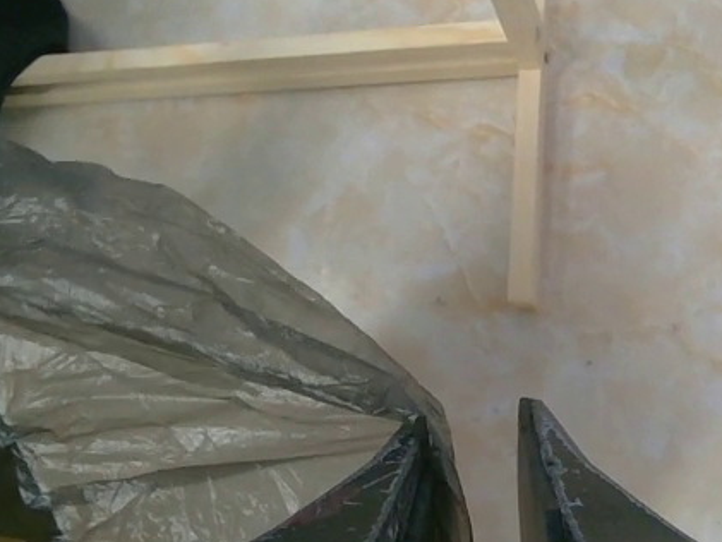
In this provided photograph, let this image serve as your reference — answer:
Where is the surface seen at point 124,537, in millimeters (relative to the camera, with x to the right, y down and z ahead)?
(-46, 54, 157)

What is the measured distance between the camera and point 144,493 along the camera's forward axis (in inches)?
6.24

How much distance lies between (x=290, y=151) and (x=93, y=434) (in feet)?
1.040

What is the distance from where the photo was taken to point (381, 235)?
42.6 centimetres

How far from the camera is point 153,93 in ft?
1.631

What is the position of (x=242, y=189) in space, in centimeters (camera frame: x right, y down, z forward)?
(-6.8, -4.8, 46.9)

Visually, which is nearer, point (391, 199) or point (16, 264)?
point (16, 264)

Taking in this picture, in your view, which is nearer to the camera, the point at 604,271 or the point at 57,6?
the point at 604,271

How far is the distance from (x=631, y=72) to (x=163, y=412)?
323mm

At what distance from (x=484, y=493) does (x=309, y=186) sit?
203 mm

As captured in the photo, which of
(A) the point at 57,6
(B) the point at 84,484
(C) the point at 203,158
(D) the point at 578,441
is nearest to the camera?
(B) the point at 84,484

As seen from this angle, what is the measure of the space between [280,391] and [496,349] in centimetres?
24.5

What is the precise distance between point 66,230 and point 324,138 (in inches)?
11.26

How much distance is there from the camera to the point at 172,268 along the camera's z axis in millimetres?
175

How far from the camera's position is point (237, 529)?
15.6 cm

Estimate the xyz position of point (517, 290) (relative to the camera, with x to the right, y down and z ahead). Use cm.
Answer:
(7.9, 1.0, 36.6)

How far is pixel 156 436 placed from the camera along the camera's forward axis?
161mm

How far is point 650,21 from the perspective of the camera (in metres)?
0.388

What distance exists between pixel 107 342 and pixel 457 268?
10.30 inches

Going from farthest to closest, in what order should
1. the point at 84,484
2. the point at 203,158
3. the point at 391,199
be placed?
the point at 203,158 → the point at 391,199 → the point at 84,484

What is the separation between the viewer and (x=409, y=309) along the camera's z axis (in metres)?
0.411

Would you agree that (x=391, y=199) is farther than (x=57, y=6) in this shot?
No

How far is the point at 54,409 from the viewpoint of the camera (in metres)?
0.163
